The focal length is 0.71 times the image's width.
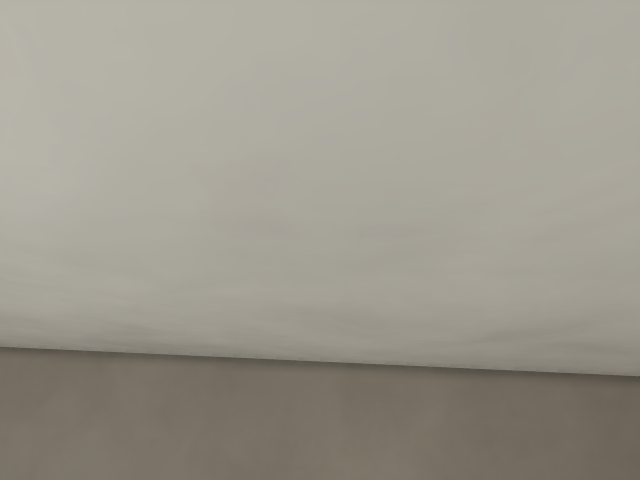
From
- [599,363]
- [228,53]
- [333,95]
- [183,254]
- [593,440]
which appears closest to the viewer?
[228,53]

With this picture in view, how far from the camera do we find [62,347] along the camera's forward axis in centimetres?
146.9

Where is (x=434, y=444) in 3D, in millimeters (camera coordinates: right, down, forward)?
(325, 580, 1309)

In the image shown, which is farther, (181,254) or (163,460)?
(163,460)

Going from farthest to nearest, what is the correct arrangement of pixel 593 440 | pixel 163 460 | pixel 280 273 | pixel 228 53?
1. pixel 163 460
2. pixel 593 440
3. pixel 280 273
4. pixel 228 53

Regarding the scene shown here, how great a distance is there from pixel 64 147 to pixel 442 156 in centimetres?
24.1

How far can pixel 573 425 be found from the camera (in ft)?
4.223

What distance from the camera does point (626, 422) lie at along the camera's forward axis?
127.5cm

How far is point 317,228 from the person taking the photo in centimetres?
40.4

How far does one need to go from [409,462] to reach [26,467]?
3.794 feet

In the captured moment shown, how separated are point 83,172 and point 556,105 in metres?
0.305

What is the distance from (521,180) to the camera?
0.305 metres

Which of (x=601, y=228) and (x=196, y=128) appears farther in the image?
(x=601, y=228)

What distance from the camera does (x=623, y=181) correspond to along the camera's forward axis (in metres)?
0.299

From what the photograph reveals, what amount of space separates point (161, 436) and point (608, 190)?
4.680ft

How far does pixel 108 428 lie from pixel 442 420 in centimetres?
101.2

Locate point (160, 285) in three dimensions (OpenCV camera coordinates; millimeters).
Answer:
(-218, 62, 630)

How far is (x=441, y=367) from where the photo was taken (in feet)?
4.529

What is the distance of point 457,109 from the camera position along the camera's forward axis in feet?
0.786

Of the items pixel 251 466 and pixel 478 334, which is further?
pixel 251 466

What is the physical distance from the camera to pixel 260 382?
1.423 metres

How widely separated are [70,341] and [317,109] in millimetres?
1319

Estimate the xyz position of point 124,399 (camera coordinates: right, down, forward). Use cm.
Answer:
(-61.5, 50.2, 145.1)
